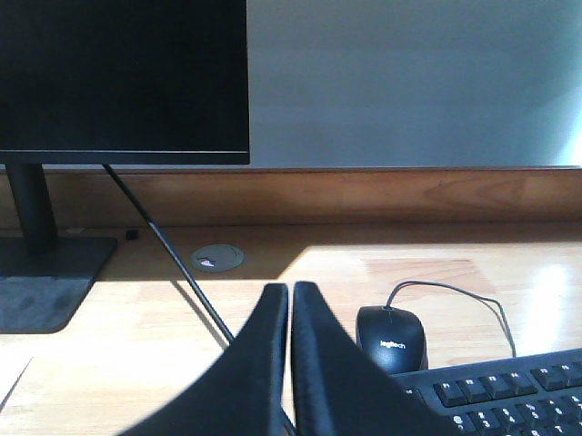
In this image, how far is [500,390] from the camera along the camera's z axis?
0.339m

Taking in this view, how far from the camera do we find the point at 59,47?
0.381 metres

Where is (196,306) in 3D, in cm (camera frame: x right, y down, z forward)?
(-10.1, 11.2, 47.8)

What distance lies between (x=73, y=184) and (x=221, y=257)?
0.229 metres

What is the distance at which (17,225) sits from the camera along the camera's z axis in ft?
2.053

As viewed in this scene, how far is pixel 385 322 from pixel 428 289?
123 millimetres

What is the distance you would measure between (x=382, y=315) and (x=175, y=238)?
1.025 ft

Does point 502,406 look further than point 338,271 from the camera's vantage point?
No

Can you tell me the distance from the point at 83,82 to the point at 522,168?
56.4cm

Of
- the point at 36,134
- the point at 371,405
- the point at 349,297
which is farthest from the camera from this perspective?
the point at 349,297

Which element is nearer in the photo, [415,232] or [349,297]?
[349,297]

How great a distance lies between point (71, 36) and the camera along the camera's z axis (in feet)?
1.242

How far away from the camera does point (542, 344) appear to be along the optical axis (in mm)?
432

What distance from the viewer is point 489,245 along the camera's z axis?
60.1 cm

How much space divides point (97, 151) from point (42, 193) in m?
0.176

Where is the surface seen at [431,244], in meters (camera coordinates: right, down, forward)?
(0.184, 0.058, 0.601)

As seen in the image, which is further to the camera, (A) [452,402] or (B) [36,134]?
(B) [36,134]

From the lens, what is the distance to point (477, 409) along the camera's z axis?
327 millimetres

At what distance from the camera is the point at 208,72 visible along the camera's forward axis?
1.287ft

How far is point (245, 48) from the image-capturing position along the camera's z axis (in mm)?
388

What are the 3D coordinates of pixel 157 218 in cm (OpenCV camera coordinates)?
(-18.9, 2.4, 63.5)

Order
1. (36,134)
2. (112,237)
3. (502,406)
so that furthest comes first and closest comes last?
(112,237)
(36,134)
(502,406)

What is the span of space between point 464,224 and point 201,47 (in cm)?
45.2
